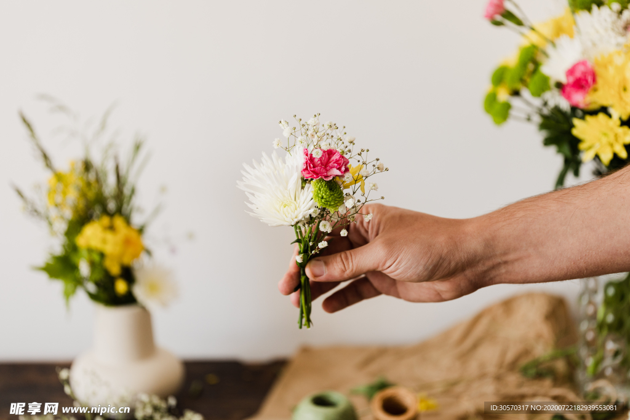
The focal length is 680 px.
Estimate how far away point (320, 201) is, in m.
0.570
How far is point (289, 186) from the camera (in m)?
0.577
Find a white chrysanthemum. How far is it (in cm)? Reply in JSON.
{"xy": [277, 190], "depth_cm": 57.9}
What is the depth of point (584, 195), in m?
0.658
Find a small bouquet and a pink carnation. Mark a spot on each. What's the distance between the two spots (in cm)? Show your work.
Small bouquet: at (311, 189), depth ≈ 57.4 cm
Pink carnation: at (324, 165), depth ≈ 57.0 cm
Gap in the image plane ≈ 2.4 cm
Depth gap = 57.4 - 57.0 = 0.4 cm
Total distance = √(gap in the image plane² + depth gap²) = √(2.4² + 0.4²) = 2.4 cm
